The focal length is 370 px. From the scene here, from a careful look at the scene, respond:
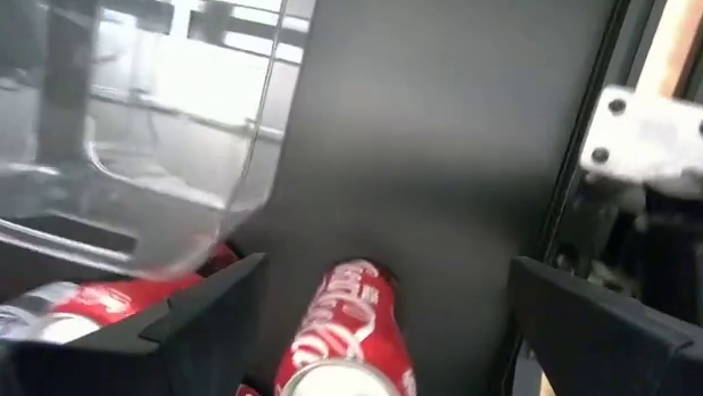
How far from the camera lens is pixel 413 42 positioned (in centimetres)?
25.2

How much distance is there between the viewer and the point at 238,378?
0.087m

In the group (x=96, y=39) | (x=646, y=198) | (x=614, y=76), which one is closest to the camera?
(x=646, y=198)

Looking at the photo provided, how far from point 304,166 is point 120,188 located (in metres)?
0.145

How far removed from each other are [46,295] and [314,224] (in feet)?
0.646

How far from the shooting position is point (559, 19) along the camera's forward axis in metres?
0.242

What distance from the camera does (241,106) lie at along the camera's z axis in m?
0.267

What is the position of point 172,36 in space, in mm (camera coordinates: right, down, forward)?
(-128, -115, 264)

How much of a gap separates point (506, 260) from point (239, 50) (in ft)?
0.803

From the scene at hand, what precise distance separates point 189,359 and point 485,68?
250 millimetres

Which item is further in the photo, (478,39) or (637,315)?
(478,39)

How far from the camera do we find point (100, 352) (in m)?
0.046

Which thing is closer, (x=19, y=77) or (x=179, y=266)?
(x=179, y=266)

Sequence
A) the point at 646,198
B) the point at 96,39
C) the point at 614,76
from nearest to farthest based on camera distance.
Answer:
the point at 646,198 → the point at 614,76 → the point at 96,39

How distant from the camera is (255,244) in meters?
0.281

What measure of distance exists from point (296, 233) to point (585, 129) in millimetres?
214

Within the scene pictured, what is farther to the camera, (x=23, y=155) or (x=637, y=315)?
(x=23, y=155)

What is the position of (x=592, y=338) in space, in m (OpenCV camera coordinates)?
(0.049, 0.028, 0.073)

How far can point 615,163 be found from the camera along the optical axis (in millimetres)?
232

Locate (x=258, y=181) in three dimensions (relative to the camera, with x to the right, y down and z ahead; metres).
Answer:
(-0.069, -0.012, 0.274)

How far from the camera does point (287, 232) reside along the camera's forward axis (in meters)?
0.277

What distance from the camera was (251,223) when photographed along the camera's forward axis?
0.914ft

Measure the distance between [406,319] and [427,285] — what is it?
0.031 metres
